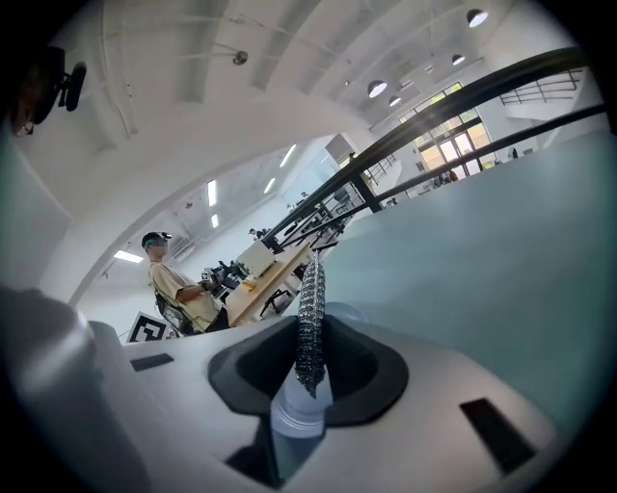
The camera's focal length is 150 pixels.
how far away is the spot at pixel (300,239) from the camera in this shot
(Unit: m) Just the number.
1.442

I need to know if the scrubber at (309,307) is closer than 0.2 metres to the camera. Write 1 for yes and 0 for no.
1

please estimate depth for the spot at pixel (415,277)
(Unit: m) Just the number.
0.236

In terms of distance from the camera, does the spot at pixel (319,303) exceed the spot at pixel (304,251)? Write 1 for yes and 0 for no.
0

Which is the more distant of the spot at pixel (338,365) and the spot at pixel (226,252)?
spot at pixel (226,252)

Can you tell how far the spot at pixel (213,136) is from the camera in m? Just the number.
1.623

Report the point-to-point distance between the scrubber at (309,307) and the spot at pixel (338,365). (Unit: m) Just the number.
0.044

